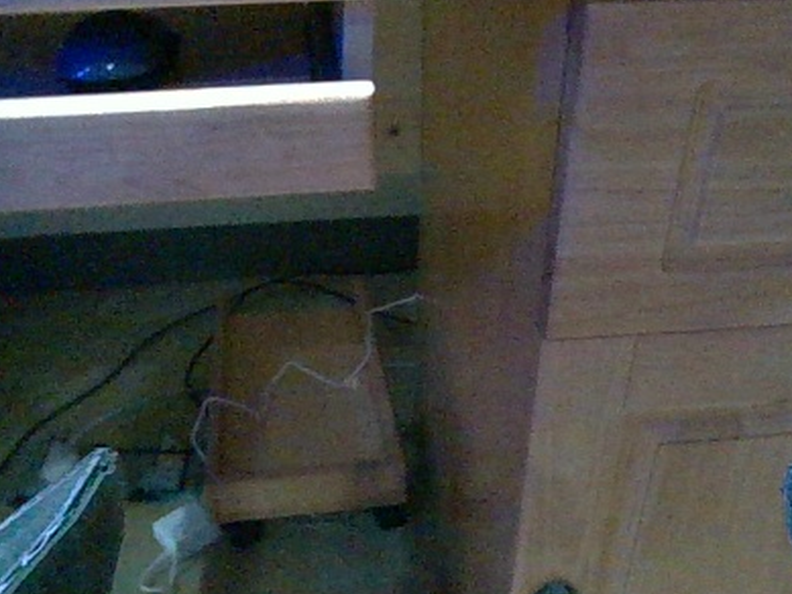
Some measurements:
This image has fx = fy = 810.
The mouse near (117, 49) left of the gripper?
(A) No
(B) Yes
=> B
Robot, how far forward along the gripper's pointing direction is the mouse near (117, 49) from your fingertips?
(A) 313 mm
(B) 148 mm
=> A
